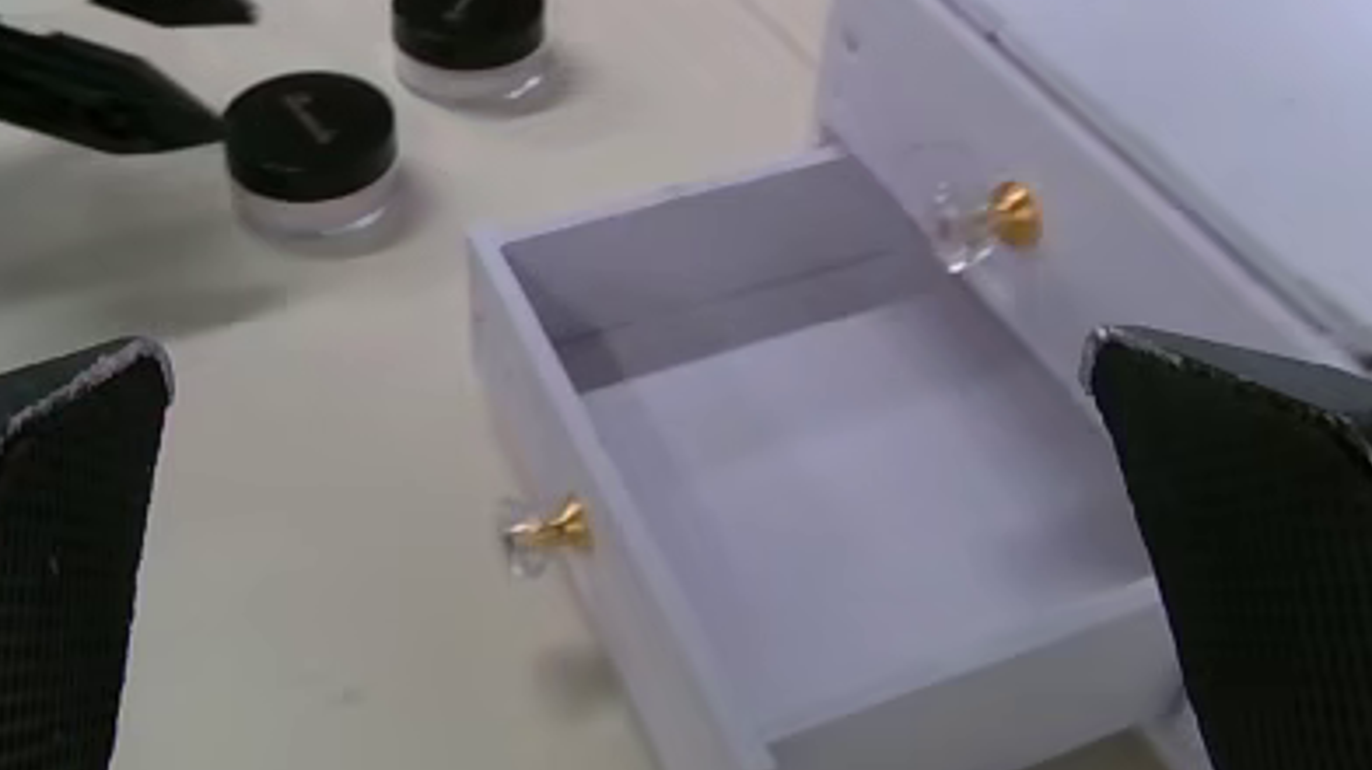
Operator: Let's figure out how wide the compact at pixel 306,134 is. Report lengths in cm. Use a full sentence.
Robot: A gripper closing on the compact at pixel 306,134 needs an opening of about 5.0 cm.
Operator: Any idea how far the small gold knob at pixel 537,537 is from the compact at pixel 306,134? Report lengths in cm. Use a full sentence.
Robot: The 3D distance between the small gold knob at pixel 537,537 and the compact at pixel 306,134 comes to 17.6 cm.
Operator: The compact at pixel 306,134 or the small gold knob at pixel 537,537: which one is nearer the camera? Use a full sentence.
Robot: Comparing how far the compact at pixel 306,134 and the small gold knob at pixel 537,537 are from the camera, the nearer is the small gold knob.
